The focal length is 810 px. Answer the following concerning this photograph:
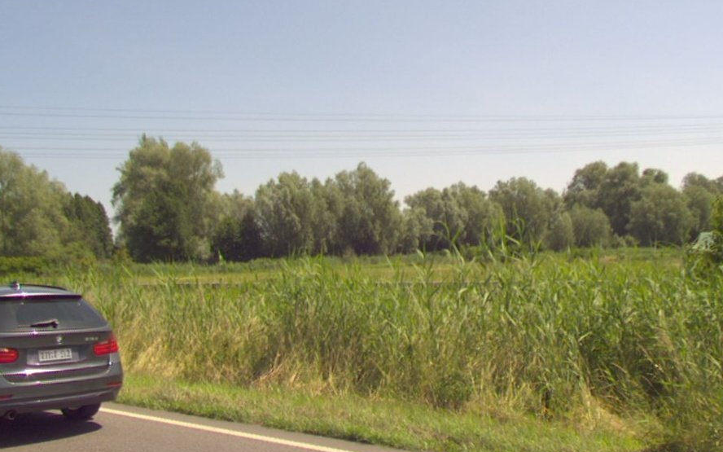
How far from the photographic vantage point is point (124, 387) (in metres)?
6.42

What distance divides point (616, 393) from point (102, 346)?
560cm

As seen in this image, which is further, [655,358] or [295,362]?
[295,362]

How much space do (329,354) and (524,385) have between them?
2.84 meters

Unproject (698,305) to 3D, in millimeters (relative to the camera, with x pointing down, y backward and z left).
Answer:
(855, -8982, -3683)

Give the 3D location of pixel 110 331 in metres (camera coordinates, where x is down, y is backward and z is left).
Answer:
(0.83, -6.46, 2.03)

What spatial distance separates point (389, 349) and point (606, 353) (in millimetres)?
2720

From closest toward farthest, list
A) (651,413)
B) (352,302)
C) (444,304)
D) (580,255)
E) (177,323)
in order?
(177,323)
(651,413)
(580,255)
(444,304)
(352,302)

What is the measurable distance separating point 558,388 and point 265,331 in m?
5.37

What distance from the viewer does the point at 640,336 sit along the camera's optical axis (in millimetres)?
9116

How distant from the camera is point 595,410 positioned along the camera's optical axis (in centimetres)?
818

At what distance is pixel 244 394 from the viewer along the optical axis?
31.8ft

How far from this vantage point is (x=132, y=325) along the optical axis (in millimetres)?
6420

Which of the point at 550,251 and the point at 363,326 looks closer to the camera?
the point at 550,251

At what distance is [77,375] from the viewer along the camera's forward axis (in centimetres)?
616

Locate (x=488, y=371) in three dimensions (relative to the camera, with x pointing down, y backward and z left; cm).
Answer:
(163, -932, -146)

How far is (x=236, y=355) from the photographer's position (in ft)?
37.1

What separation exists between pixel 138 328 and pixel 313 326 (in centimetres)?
522

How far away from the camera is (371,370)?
10809mm

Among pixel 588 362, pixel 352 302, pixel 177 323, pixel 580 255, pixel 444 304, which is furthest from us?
pixel 352 302

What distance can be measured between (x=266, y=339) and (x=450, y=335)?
2876 millimetres

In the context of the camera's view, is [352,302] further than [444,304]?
Yes

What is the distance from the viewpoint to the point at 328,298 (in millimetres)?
10737
